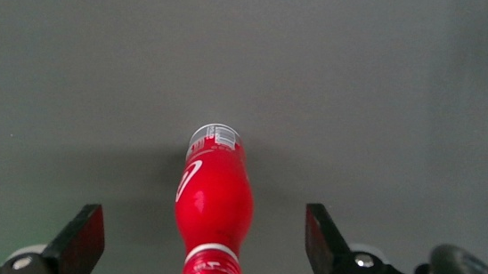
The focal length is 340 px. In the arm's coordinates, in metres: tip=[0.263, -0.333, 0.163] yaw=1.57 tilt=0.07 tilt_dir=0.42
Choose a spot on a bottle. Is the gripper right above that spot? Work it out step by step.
Bottle: pixel (213, 200)
Where the gripper would land: (207, 114)
Error right in the image ≈ 0.005 m
Error up in the image ≈ -0.014 m
Image right, in the arm's axes = (cos(yaw), sin(yaw)) = (cos(1.57), sin(1.57)) = (0.001, 1.000)
Image up, in the arm's axes = (-sin(yaw), cos(yaw)) = (-1.000, 0.001)
Move = error right × image right + error up × image up = 0.005 × (0.001, 1.000) + (-0.014) × (-1.000, 0.001) = (0.014, 0.005) m
New position = tip + move = (0.263, -0.333) + (0.014, 0.005) = (0.277, -0.328) m
Length of the move = √(0.014² + 0.005²) = 0.015 m
Lined up (within 0.02 m)? 0.015 < 0.02, so yes
